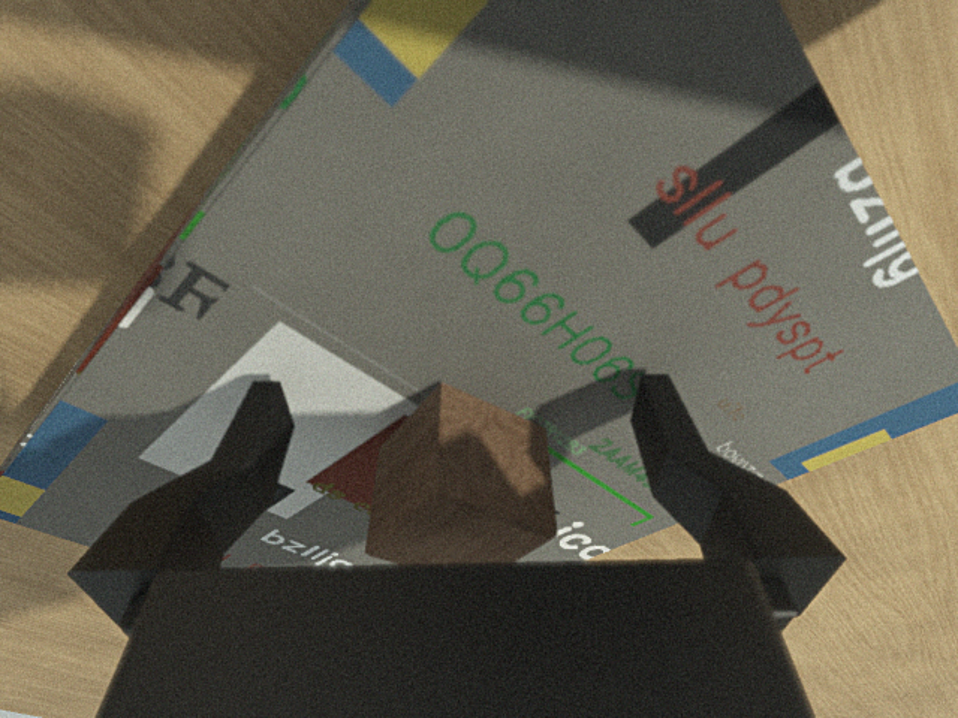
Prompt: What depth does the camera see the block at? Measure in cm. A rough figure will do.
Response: 11 cm.

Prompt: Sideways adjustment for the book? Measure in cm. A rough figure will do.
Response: Right by 1 cm.

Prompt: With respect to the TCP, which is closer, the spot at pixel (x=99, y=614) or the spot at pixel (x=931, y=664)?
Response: The spot at pixel (x=99, y=614).

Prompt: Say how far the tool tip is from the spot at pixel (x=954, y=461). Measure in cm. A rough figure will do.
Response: 19 cm.

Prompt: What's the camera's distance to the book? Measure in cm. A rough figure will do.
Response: 11 cm.

